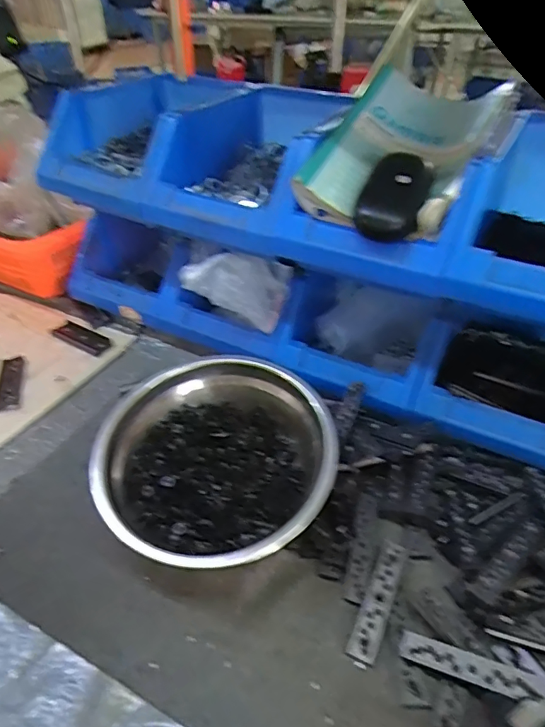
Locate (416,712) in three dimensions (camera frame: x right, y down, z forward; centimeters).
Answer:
(9.2, 22.3, 31.4)

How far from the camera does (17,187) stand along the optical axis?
0.61 metres

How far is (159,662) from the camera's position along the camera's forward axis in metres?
0.34

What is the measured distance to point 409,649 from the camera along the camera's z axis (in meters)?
0.34

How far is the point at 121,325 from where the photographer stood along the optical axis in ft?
2.09

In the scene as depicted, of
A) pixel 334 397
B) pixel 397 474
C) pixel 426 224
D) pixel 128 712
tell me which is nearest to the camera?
pixel 128 712

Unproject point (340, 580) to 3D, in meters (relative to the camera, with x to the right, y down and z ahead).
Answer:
(0.052, 0.168, 0.380)

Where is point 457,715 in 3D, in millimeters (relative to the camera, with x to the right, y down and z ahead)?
(117, 223, 311)

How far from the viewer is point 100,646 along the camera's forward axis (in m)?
0.35

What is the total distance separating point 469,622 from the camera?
35.3cm

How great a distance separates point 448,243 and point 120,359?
1.308ft

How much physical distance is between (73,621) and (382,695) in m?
0.22

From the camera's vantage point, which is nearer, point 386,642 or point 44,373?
point 386,642

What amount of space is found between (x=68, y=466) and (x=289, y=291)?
0.29m

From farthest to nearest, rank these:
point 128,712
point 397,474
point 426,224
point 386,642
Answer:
point 397,474 → point 426,224 → point 386,642 → point 128,712

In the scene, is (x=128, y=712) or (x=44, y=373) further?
(x=44, y=373)

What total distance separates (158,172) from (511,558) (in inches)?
18.44

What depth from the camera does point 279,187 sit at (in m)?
0.45

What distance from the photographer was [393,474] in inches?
17.53

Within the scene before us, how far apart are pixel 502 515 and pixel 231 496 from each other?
23.1cm

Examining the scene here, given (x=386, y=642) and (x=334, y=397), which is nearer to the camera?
(x=386, y=642)

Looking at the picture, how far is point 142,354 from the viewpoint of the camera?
609 millimetres

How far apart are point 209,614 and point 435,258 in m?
0.32
